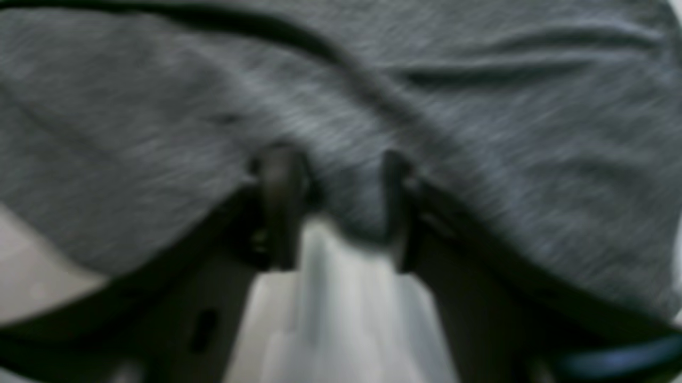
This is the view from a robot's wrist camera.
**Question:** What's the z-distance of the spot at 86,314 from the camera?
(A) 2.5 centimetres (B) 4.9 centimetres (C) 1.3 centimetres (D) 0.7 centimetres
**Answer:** (B) 4.9 centimetres

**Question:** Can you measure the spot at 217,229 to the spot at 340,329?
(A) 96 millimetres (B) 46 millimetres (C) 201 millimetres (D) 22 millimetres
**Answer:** (A) 96 millimetres

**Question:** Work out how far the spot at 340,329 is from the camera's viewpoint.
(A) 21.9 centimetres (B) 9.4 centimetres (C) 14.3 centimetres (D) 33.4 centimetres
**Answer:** (C) 14.3 centimetres

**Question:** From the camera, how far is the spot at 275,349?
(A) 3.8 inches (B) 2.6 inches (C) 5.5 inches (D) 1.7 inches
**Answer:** (C) 5.5 inches

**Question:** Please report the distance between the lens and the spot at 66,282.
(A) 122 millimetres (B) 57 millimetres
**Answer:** (A) 122 millimetres

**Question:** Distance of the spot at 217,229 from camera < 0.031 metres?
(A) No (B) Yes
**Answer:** (A) No

